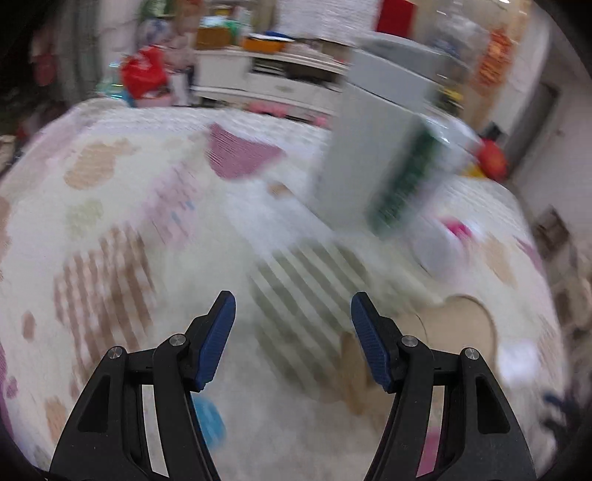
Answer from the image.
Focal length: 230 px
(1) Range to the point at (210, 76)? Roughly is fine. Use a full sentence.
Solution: The point at (210, 76) has a depth from the camera of 122 centimetres.
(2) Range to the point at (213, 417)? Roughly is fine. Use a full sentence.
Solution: The point at (213, 417) has a depth from the camera of 10 centimetres.
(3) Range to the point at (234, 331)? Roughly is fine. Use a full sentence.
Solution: The point at (234, 331) has a depth from the camera of 14 centimetres.
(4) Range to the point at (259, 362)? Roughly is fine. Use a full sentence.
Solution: The point at (259, 362) has a depth from the camera of 13 centimetres.
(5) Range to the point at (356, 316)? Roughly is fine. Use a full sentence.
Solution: The point at (356, 316) has a depth from the camera of 11 centimetres.
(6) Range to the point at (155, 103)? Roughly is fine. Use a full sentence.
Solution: The point at (155, 103) has a depth from the camera of 121 centimetres.
